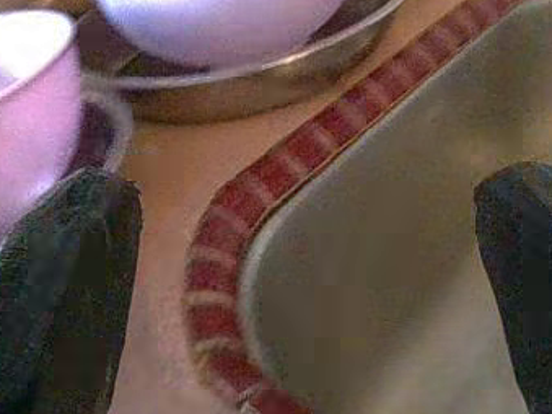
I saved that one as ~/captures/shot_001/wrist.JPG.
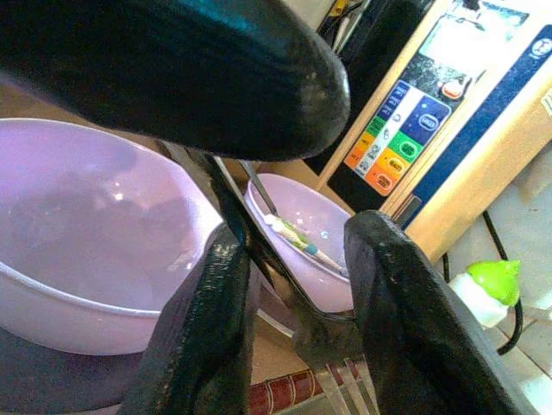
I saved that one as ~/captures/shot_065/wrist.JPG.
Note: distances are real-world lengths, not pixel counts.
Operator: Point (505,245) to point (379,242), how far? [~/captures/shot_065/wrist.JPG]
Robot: Approx. 41.2 centimeters.
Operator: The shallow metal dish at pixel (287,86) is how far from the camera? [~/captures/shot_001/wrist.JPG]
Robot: Approx. 27.7 centimeters.
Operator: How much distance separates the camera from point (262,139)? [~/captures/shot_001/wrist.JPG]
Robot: Approx. 27.6 centimeters.
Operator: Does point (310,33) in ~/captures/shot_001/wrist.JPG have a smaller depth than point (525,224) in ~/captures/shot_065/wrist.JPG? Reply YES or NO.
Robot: YES.
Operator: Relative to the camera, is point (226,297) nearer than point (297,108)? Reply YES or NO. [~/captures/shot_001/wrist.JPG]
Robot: YES.
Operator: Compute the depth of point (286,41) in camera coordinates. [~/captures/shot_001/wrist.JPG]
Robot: Approx. 29.6 centimeters.
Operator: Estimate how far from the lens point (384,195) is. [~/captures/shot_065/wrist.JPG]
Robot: Approx. 34.2 centimeters.
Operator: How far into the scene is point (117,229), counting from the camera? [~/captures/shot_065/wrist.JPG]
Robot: Approx. 21.4 centimeters.
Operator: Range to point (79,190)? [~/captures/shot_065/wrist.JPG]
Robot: Approx. 20.7 centimeters.
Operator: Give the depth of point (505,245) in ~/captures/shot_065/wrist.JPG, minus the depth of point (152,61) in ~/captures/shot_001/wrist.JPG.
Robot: 8.6 centimeters.
